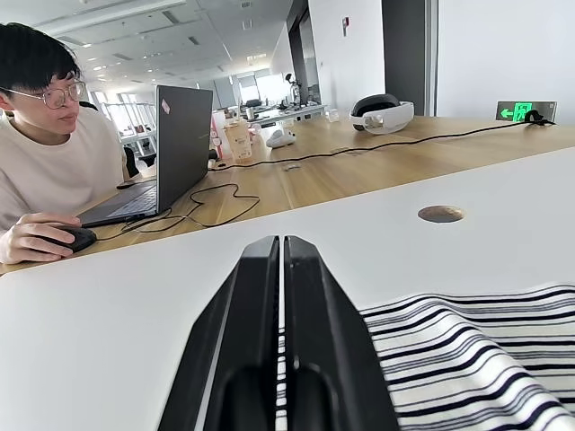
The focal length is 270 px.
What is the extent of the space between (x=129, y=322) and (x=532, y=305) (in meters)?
0.343

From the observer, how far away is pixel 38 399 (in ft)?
0.675

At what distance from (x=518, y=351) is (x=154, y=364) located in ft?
0.846

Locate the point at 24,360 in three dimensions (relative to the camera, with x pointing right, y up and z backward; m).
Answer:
(-0.247, -0.121, -0.249)

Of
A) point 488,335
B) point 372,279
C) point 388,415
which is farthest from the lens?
point 372,279

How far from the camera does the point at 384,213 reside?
1.221 feet

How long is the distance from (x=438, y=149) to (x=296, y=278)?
0.645 meters

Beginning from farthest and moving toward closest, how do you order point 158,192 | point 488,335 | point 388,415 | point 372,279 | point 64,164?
1. point 64,164
2. point 158,192
3. point 372,279
4. point 488,335
5. point 388,415

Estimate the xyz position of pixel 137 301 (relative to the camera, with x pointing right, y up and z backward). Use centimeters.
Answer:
(-16.6, -7.7, -29.9)

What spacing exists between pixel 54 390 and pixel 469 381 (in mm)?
296

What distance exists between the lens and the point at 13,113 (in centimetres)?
62.4

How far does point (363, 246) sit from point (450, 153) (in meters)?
0.384

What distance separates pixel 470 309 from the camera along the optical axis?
0.204m

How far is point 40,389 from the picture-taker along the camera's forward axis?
21.4cm

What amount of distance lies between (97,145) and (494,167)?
985 millimetres

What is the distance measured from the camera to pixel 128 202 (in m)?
0.678

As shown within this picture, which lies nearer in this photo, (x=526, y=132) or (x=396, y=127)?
(x=526, y=132)

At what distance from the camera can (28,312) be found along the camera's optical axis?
1.057 ft

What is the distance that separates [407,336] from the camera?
7.65 inches

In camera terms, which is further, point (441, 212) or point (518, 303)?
point (441, 212)

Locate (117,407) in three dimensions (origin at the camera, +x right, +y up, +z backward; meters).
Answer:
(-0.120, -0.123, -0.189)

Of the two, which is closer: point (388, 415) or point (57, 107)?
point (388, 415)

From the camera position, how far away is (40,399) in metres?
0.206
